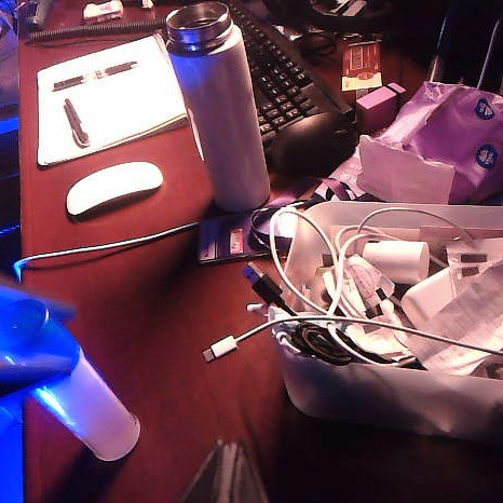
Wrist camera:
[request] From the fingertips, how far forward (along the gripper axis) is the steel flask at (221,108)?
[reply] 0.386 m
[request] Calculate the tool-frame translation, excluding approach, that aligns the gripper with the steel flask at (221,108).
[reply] Left: 0.048 m; down: 0.036 m
